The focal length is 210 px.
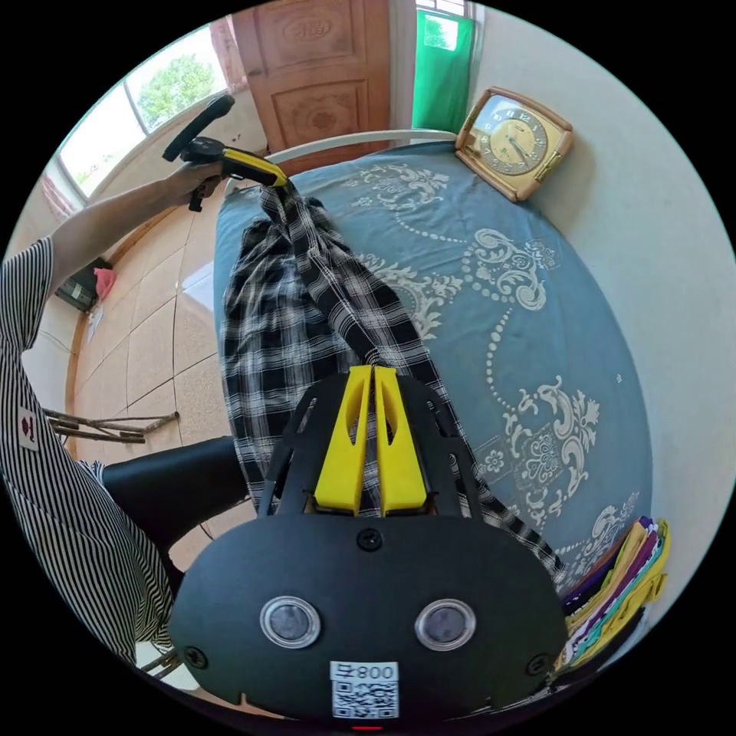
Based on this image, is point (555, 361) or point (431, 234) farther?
point (431, 234)

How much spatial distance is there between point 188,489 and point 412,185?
0.786 metres

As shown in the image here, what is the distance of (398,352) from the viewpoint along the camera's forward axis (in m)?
0.297

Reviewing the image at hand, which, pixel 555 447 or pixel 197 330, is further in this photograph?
pixel 197 330

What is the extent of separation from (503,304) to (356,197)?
1.319ft

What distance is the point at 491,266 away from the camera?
1.142 feet

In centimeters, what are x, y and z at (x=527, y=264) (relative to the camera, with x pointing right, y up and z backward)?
(34.3, 23.8, -34.9)

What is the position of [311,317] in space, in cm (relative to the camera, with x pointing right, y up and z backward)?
(-8.7, 9.0, -32.4)

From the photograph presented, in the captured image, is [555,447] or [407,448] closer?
[407,448]

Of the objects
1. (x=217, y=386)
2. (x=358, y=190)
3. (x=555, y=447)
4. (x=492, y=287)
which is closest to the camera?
(x=555, y=447)

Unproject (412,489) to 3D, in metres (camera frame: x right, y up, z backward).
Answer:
(0.015, -0.036, -0.062)

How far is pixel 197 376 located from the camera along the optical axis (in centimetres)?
85.9

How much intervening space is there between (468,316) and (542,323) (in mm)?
162

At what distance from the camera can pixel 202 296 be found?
0.985 m

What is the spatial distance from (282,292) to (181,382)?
97.4cm

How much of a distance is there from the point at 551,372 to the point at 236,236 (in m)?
0.706

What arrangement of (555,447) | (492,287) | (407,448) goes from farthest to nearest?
(492,287) → (555,447) → (407,448)

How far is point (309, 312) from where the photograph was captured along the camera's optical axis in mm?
325

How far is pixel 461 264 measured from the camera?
0.349 metres

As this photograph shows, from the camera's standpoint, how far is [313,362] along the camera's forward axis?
1.015 ft

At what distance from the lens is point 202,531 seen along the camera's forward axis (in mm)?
704

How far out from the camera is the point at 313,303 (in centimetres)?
32.5

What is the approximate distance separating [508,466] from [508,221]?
0.545m
